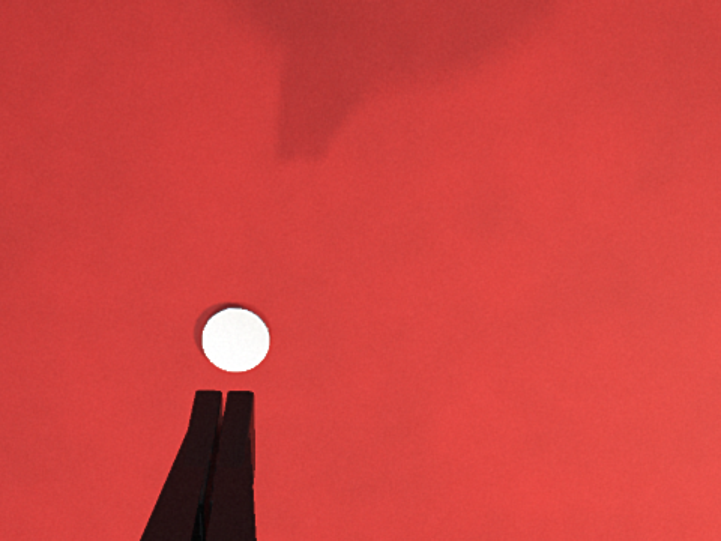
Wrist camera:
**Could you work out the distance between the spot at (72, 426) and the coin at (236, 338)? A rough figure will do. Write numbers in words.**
Five centimetres

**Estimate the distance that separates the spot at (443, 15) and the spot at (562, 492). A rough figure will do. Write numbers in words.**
Fourteen centimetres

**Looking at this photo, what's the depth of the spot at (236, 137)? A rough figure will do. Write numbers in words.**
Twenty-three centimetres

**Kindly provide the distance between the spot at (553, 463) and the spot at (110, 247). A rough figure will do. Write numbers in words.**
Fourteen centimetres

